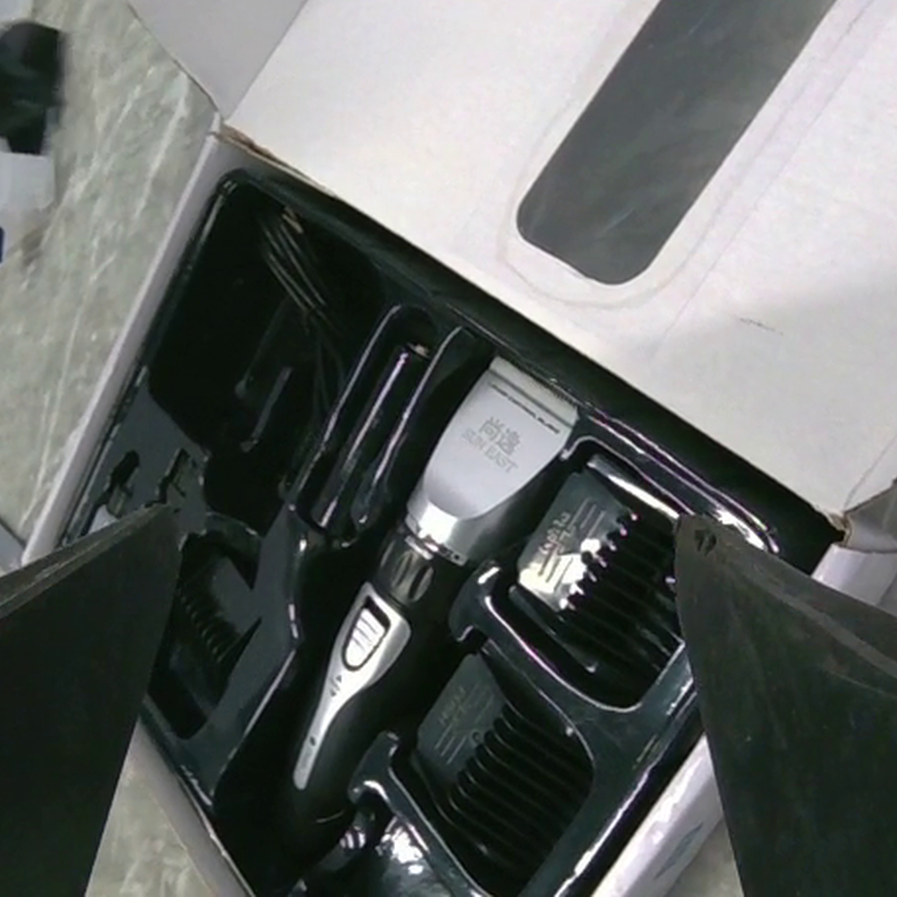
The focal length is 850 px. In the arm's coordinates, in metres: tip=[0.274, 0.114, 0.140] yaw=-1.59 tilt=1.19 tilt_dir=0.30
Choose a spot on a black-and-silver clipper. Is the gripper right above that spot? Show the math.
Black-and-silver clipper: at (436, 523)
Where the gripper would land: (629, 550)
Offset right in the image ~ -0.060 m
Offset up in the image ~ 0.010 m
Image right, in the arm's axes = (cos(yaw), sin(yaw)) = (cos(-1.59), sin(-1.59)) = (-0.019, -1.000)
Image up, in the arm's axes = (-sin(yaw), cos(yaw)) = (1.000, -0.019)
Move = offset right * image right + offset up * image up = -0.060 * (-0.019, -1.000) + 0.010 * (1.000, -0.019) = (0.011, 0.060) m
New position = tip + move = (0.274, 0.114) + (0.011, 0.060) = (0.285, 0.174) m
Distance to move = sqrt(0.011**2 + 0.060**2) = 0.061 m
Lined up (within 0.02 m)? 0.061 >= 0.02, so no
